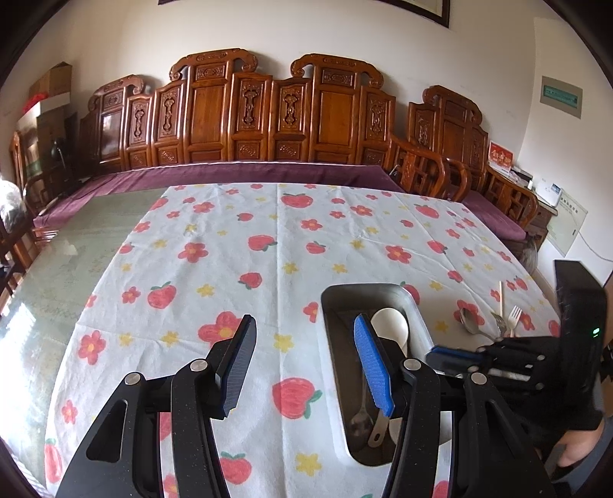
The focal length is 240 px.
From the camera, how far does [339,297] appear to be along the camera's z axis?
29.7cm

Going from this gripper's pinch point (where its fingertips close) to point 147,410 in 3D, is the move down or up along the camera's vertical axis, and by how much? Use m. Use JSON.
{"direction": "down", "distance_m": 0.017}

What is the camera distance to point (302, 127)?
1.119 meters

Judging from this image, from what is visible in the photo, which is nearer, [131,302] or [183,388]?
[183,388]

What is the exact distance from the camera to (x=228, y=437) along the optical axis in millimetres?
178

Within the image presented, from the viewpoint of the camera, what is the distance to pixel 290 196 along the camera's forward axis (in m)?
0.585

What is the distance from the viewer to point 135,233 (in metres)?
0.415

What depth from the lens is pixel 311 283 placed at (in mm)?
359

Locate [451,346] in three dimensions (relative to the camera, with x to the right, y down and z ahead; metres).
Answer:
(0.212, 0.125, 0.281)

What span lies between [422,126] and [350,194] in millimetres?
1008

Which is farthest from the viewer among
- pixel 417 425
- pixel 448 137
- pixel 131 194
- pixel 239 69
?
pixel 448 137

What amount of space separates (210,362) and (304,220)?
43.9 cm

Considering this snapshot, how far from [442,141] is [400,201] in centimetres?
99.0

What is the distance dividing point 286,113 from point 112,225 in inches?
40.30

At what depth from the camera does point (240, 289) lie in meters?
0.336

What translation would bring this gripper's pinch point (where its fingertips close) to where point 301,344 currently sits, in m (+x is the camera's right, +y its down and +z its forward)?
(-0.006, 0.068, 0.146)

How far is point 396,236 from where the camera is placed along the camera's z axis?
19.26 inches

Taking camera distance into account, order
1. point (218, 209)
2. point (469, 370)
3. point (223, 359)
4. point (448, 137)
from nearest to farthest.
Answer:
1. point (223, 359)
2. point (469, 370)
3. point (218, 209)
4. point (448, 137)

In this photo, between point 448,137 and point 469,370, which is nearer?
point 469,370

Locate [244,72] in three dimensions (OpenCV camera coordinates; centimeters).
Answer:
(-33.2, -101.0, 93.3)

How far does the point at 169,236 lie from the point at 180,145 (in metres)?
0.995

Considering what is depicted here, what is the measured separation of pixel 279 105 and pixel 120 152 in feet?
3.379

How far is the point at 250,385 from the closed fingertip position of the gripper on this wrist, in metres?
0.154

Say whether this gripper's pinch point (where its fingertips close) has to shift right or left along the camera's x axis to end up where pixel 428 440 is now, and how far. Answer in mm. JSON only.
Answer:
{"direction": "right", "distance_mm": 32}

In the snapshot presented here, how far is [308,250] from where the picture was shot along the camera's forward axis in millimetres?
422

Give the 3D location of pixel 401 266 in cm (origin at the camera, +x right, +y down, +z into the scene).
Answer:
(17.6, 1.1, 41.0)

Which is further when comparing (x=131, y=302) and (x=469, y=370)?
(x=131, y=302)
